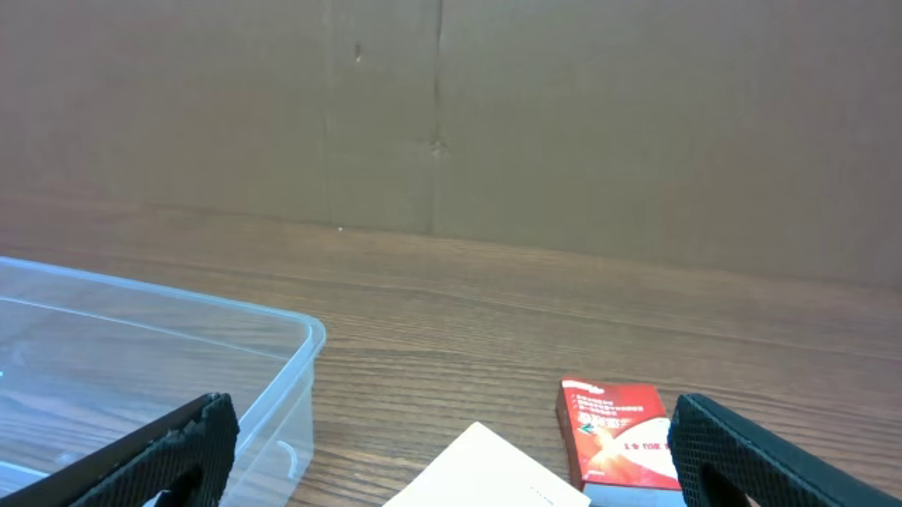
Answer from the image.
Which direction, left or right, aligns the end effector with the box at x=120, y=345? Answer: left
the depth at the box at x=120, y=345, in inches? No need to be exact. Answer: 13 inches
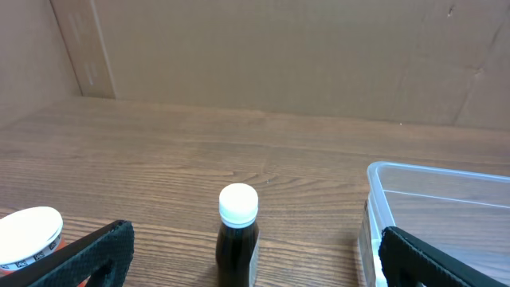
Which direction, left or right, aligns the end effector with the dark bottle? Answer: left
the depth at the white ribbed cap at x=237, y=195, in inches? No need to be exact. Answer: 8 inches
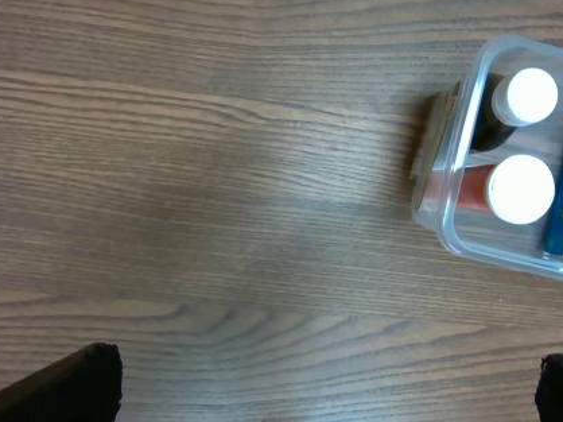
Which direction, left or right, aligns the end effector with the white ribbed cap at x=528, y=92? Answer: right
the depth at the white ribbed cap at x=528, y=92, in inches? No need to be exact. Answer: 9 inches
